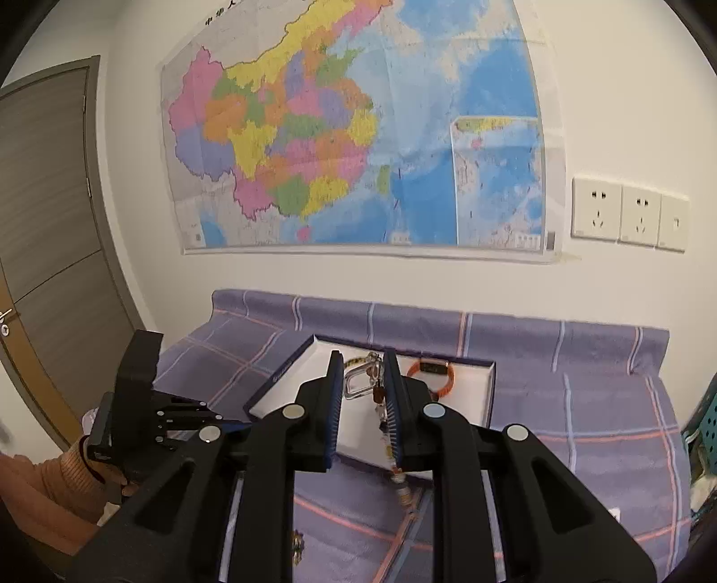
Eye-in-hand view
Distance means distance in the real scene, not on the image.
### The spot at (534, 341) from the spot at (339, 488), distance? Reply in plain English.
roughly 14 inches

### The spot at (436, 279) from the spot at (223, 392), distance? Reply in plain English.
roughly 16 inches

### The spot at (382, 306) from the spot at (412, 491), distance? Reply in plain English.
roughly 13 inches

### which is deeper the spot at (382, 306) or the spot at (412, 491)
Reply in plain English.
Farther: the spot at (382, 306)

### I'd like the distance from the camera to the spot at (339, 488). Reply in plain English.
Depth: 9 inches.

### Relative to the camera, is the spot at (150, 296) nearer than the spot at (436, 279)?
no

### Judge whether the spot at (223, 392) lies more than 25 inches away from the camera.
no

### Tell me how far into the scene the spot at (534, 341) sits, measured from the camera. Reply in plain English.
15 inches or so.

